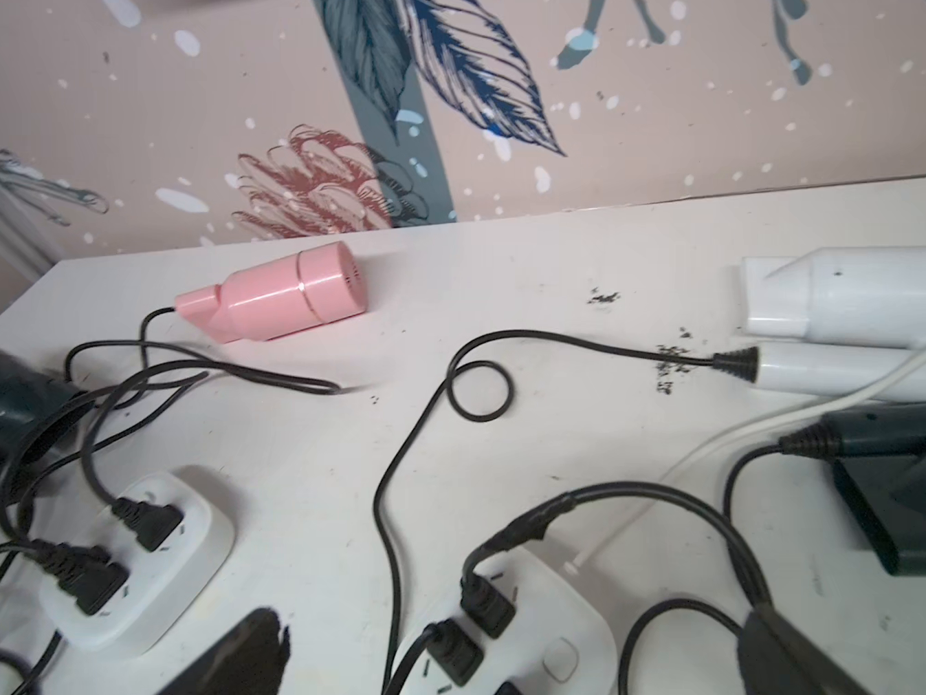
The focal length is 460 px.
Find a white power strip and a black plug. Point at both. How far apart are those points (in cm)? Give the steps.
White power strip: at (168, 573), depth: about 29.5 cm
Black plug: at (150, 519), depth: about 30.1 cm
Offset across the image: about 3.5 cm
Depth offset = 30.1 - 29.5 = 0.6 cm
Distance = sqrt(offset across the image^2 + depth offset^2) = sqrt(3.5^2 + 0.6^2) = 3.6 cm
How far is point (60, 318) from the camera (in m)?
0.566
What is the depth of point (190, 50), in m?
0.486
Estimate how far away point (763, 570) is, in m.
0.265
